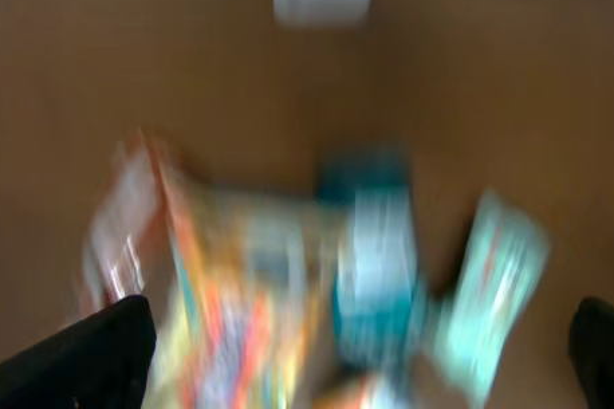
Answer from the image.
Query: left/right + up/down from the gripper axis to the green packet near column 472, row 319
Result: The gripper should go 9.2 cm to the right and 18.9 cm down.
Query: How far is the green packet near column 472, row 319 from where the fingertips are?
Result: About 28.2 cm from the green packet near column 472, row 319.
